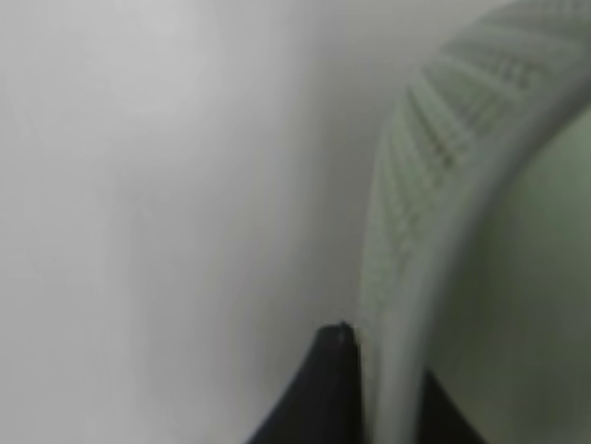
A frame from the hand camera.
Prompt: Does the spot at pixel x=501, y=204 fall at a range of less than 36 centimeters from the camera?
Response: Yes

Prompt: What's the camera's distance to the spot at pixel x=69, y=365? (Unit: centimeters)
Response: It's 21.9 centimeters away.

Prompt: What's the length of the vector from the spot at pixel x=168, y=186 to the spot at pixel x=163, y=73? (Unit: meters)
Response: About 0.032 meters, straight-line.

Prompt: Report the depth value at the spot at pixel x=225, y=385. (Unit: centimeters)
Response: About 22.4 centimeters from the camera.

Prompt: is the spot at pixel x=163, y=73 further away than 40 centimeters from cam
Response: No

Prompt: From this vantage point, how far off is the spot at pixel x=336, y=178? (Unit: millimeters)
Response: I'd say 204 millimeters.

